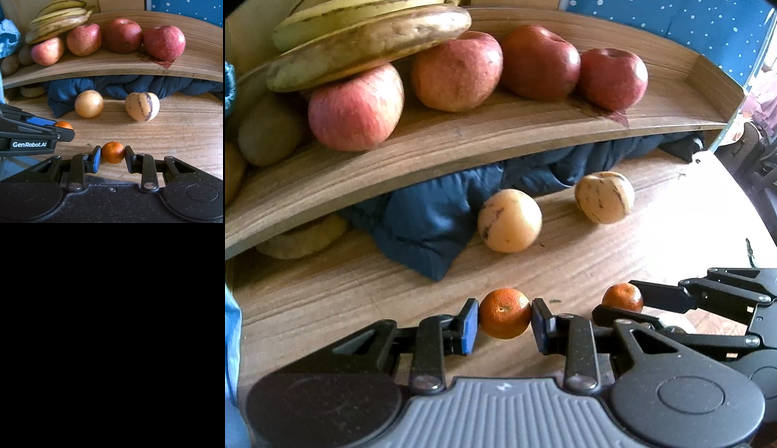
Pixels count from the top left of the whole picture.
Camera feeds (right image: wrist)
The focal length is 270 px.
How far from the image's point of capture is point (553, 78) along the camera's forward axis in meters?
0.180

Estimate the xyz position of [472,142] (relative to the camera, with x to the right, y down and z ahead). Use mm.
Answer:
(-19, -55, 172)

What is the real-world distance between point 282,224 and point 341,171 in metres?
0.054

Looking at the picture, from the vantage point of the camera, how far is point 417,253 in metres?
0.184

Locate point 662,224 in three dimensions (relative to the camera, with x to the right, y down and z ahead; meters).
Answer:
(0.170, -0.002, 0.242)

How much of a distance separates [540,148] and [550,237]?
7.4cm

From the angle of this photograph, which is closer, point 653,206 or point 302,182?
point 302,182

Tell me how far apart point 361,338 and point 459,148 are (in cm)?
12.9

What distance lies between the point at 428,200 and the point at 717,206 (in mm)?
362

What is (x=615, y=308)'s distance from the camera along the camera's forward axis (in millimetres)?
158

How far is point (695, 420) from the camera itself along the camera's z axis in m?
0.034

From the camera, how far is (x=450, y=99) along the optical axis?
0.163 m

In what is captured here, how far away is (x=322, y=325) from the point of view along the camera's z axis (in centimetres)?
15.5

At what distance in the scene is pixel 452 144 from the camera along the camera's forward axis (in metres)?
0.168

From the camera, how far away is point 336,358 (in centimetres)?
6.0

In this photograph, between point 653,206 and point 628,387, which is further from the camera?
point 653,206

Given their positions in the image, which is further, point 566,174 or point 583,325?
point 566,174
